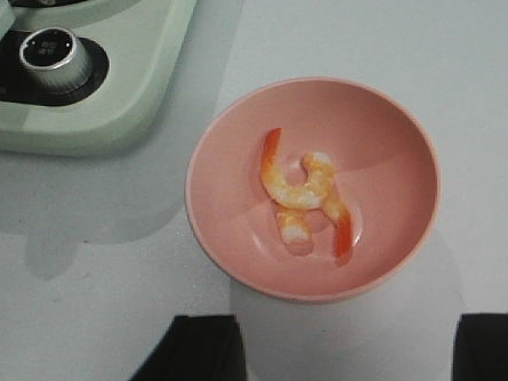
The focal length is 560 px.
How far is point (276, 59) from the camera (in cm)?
41.2
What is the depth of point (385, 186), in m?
0.336
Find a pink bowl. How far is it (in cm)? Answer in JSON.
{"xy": [378, 145], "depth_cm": 33.6}
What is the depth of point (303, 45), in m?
0.419
